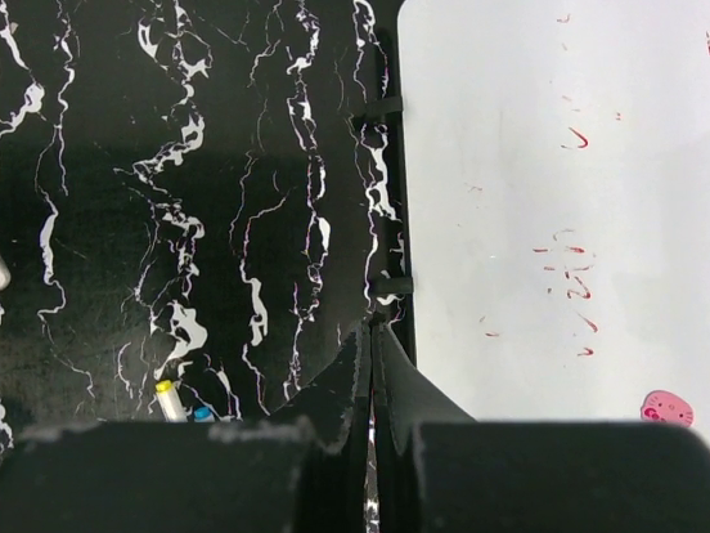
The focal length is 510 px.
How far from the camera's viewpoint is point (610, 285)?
324 millimetres

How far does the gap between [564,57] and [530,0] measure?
5.1cm

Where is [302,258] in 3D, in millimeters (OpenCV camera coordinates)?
(-42, -7, 411)

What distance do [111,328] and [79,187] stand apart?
0.340 feet

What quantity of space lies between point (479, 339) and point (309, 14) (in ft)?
0.982

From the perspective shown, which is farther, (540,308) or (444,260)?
(444,260)

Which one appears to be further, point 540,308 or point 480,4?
point 480,4

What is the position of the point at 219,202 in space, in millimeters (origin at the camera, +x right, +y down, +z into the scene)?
(-105, -49, 394)

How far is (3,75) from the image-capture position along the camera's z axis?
355mm

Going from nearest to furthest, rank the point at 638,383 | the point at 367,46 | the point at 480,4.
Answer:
the point at 638,383 → the point at 480,4 → the point at 367,46

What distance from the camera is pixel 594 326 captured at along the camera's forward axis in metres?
0.330

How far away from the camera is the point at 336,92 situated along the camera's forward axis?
42.6 centimetres

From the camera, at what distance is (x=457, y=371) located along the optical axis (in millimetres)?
389

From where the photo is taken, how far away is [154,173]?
0.381 meters

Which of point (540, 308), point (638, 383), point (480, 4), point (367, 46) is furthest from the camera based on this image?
point (367, 46)

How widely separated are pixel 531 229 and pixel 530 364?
0.097m

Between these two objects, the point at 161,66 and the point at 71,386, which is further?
the point at 161,66

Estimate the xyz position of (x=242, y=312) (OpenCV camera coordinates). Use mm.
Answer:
(-87, 36, 396)

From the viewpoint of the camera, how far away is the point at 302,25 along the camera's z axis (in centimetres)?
41.9

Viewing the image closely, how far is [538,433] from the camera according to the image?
1.30 inches

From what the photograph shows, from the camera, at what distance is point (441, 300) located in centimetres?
39.6

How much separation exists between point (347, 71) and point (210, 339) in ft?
0.814

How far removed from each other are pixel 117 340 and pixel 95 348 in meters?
0.015
